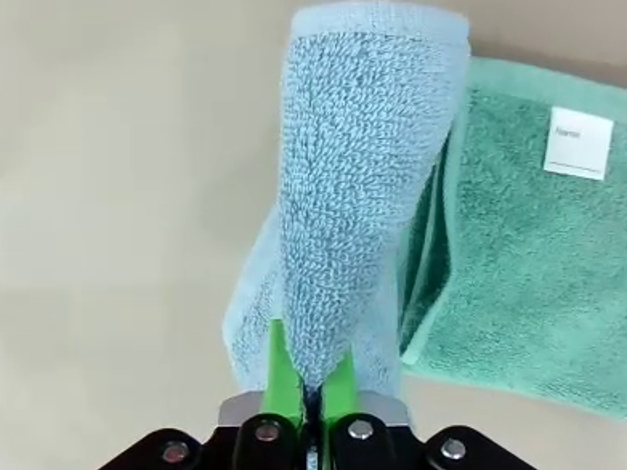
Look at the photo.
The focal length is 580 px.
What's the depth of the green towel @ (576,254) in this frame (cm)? 28.7
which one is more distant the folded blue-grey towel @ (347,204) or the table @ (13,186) table
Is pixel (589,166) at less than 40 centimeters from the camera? Yes.
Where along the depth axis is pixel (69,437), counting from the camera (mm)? 464
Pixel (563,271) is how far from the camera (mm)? 291
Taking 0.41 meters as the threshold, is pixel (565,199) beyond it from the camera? No.
